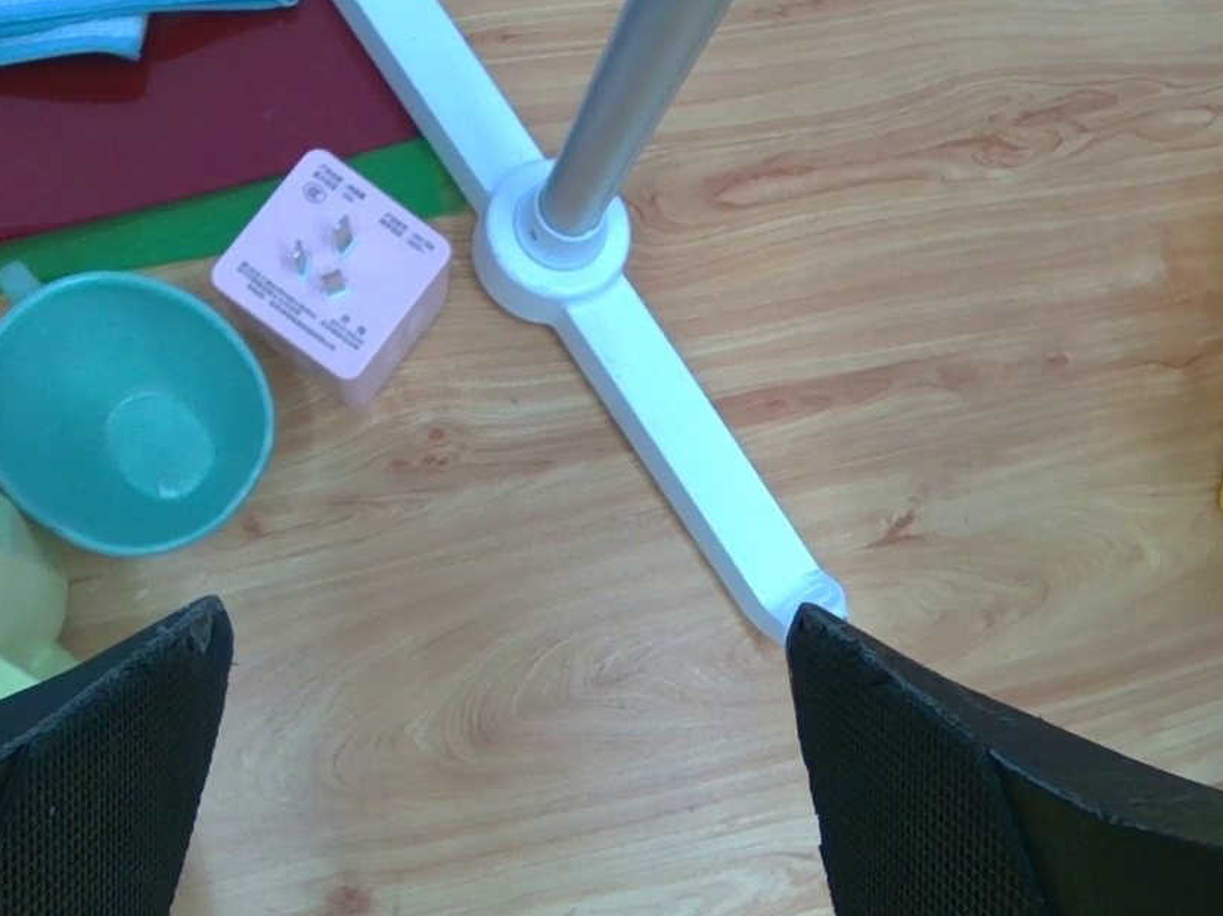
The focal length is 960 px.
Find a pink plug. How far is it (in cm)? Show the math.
Position in the image: (331, 270)
Edges: (280, 348), (396, 203)
Size in the image = sqrt((396 - 280)^2 + (348 - 203)^2) = 186 px
True size ≈ 6.3 cm
Depth = focal length * true size / size in the image = 960 * 6.3 / 186 = 32.5 cm
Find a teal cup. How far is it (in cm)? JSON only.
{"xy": [121, 410], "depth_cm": 35.4}
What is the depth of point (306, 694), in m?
0.356
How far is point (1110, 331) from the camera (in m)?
0.425
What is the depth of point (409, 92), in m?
0.376
